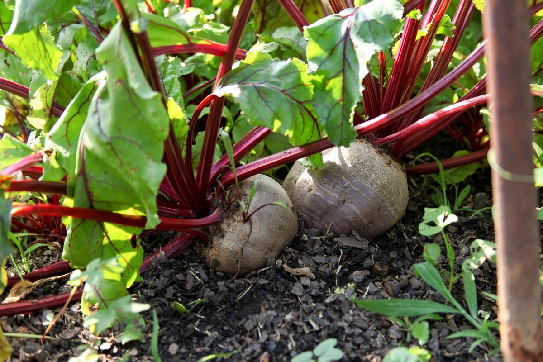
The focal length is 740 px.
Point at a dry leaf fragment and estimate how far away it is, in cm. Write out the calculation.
Pixel: (298, 271)
Edge pixels: (283, 267), (314, 275)
Span in pixels = √((314 - 283)² + (275 - 267)²) = 32 px
Physical span ≈ 2.5 cm
Distance from the camera = focal length × physical span / span in pixels = 740 × 2.5 / 32 = 57.8 cm
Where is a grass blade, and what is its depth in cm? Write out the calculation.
Pixel: (404, 307)
Edge pixels: (348, 299), (457, 310)
Span in pixels = √((457 - 348)² + (310 - 299)²) = 110 px
Physical span ≈ 7.4 cm
Distance from the camera = focal length × physical span / span in pixels = 740 × 7.4 / 110 = 49.8 cm
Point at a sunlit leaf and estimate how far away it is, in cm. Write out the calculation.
Pixel: (275, 97)
Edge pixels: (238, 66), (320, 135)
Span in pixels = √((320 - 238)² + (135 - 66)²) = 107 px
Physical span ≈ 7.7 cm
Distance from the camera = focal length × physical span / span in pixels = 740 × 7.7 / 107 = 53.3 cm
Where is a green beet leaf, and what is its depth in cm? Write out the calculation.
Pixel: (116, 158)
Edge pixels: (111, 277), (120, 25)
Span in pixels = √((120 - 111)² + (277 - 25)²) = 252 px
Physical span ≈ 16.0 cm
Distance from the camera = focal length × physical span / span in pixels = 740 × 16.0 / 252 = 47.0 cm
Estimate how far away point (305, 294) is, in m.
0.548
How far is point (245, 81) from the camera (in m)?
0.531
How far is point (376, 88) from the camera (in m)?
0.644
